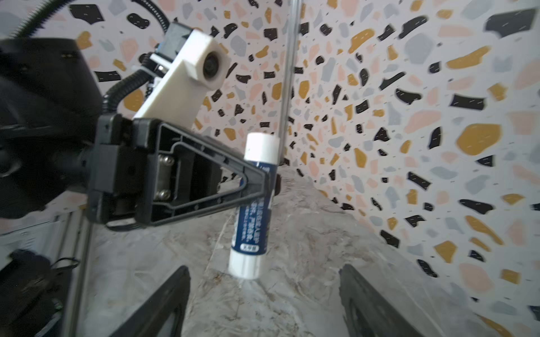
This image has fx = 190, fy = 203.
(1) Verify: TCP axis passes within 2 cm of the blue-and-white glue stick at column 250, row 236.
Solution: yes
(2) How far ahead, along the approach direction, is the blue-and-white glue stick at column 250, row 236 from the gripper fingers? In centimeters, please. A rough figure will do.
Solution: 3 cm
